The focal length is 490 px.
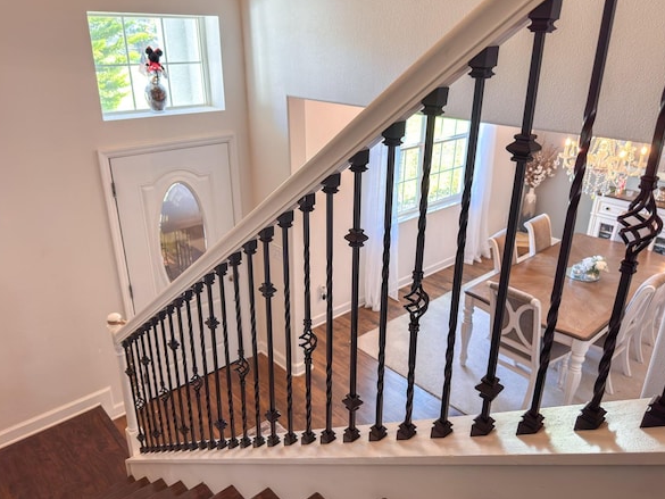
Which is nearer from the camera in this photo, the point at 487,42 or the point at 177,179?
the point at 487,42

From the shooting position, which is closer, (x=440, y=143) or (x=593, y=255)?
(x=593, y=255)

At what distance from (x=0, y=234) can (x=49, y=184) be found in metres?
0.42

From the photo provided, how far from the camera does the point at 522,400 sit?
3772 mm

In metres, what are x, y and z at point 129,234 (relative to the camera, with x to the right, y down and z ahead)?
(-1.49, -0.11, 3.63)

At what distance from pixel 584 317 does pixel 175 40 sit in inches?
139

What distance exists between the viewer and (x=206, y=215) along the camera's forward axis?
13.2 feet

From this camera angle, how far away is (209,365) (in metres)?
4.49

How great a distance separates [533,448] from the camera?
83 centimetres

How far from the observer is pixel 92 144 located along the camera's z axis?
3.29 metres

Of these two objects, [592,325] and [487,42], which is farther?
[592,325]

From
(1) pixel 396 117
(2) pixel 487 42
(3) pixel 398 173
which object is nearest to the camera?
(2) pixel 487 42

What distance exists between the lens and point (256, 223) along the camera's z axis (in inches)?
51.2

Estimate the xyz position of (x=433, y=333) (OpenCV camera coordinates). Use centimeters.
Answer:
(98, 81, 477)

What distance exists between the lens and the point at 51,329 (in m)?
3.45

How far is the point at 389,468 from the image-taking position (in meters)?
1.10

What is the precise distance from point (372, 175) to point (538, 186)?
10.4ft

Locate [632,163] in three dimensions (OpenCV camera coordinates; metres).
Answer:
(2.50, -0.72, 4.08)

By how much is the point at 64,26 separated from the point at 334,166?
2.83 metres

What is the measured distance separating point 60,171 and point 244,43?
1611 mm

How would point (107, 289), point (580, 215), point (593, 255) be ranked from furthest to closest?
point (580, 215), point (593, 255), point (107, 289)

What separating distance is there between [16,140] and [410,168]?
374 centimetres

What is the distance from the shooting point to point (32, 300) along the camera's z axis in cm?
330
